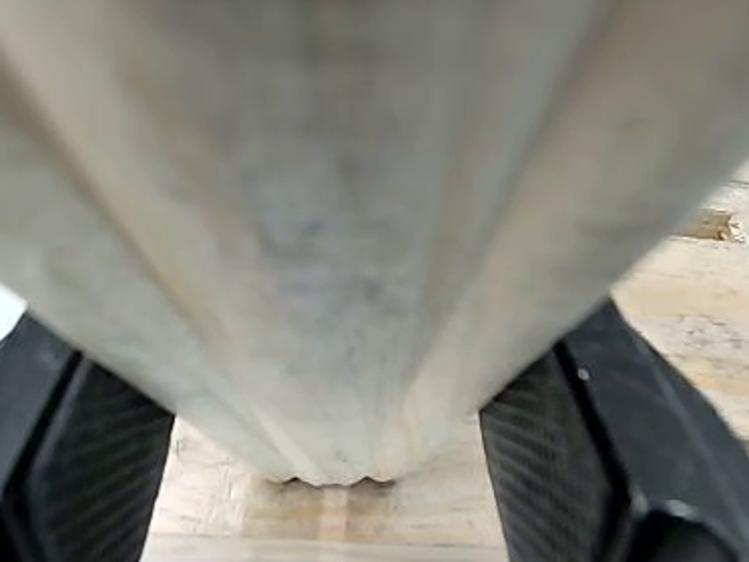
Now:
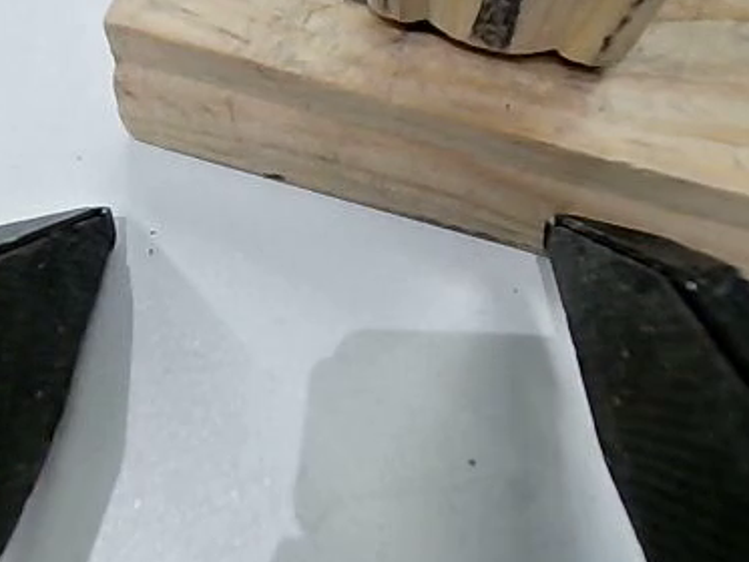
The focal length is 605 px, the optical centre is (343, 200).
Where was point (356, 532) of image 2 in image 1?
out of view
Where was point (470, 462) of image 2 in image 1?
out of view
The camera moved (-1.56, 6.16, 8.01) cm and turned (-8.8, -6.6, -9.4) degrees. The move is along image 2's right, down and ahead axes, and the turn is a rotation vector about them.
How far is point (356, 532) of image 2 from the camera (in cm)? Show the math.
Match in image 1: out of view, so can't triangulate
Depth ≈ 8.2 cm
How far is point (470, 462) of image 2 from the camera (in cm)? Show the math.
Match in image 1: out of view, so can't triangulate
Depth ≈ 8.8 cm
